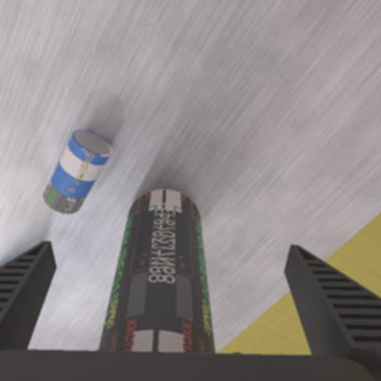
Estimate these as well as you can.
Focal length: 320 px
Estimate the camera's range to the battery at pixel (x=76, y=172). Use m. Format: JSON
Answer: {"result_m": 0.189}
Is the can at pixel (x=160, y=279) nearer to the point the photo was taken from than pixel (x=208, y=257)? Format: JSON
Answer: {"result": true}
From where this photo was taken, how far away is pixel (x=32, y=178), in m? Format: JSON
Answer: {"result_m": 0.219}
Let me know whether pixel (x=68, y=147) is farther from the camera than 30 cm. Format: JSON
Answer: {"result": false}
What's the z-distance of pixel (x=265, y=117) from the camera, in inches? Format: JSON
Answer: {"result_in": 8.0}
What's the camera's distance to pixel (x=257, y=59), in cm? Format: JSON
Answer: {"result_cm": 18.7}
